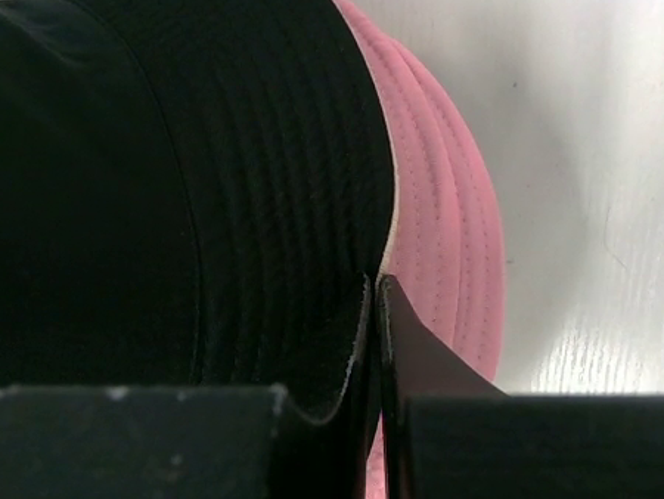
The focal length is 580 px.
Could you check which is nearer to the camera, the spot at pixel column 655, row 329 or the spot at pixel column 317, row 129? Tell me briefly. Closer: the spot at pixel column 317, row 129
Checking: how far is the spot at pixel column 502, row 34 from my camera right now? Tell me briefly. The depth is 9.6 inches.
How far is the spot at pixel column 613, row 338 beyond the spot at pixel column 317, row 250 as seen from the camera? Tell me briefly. 2.9 inches.
